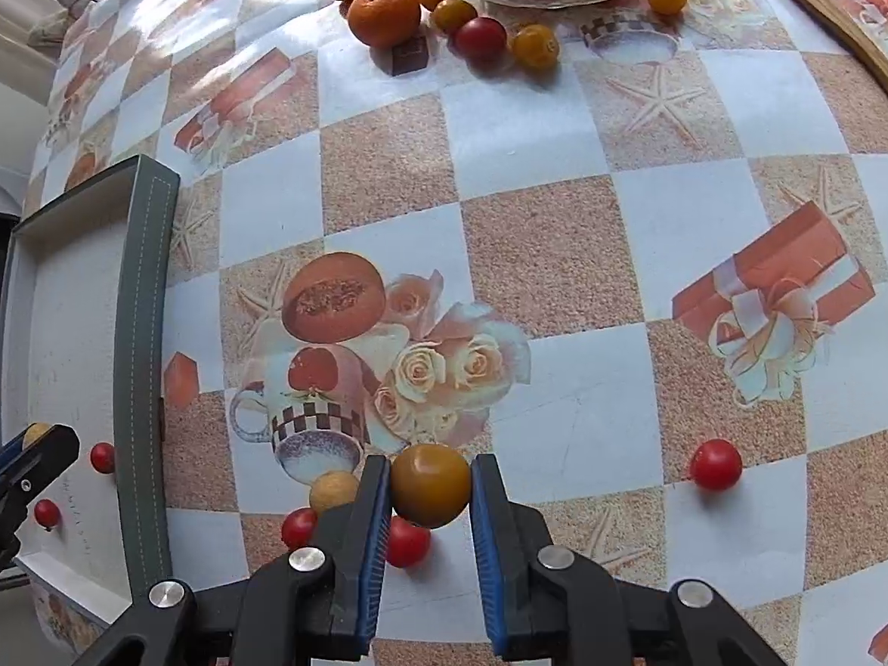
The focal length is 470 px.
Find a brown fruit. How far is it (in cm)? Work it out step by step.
Position in the image: (428, 477)
Edge pixels: (430, 444), (430, 528)
Size in pixels = 528 - 444 = 84 px
Actual size ~ 2.1 cm
Depth = focal length * actual size / size in pixels = 470 * 2.1 / 84 = 11.8 cm
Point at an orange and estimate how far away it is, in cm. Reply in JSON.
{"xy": [386, 13], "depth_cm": 18.4}
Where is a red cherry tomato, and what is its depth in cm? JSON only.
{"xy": [713, 463], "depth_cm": 14.0}
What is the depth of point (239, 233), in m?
0.228
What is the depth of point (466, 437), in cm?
18.3
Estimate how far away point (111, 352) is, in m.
0.250
